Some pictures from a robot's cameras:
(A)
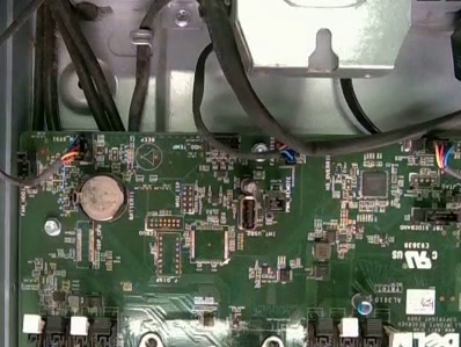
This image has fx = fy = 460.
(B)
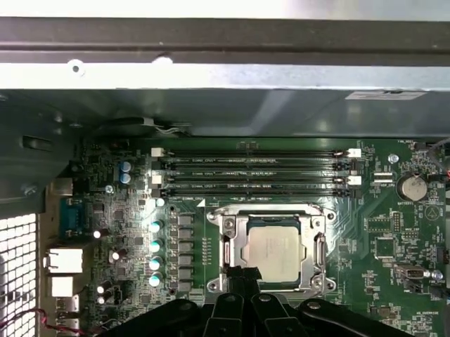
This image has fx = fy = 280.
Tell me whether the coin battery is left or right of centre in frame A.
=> left
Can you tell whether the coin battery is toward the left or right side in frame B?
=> right
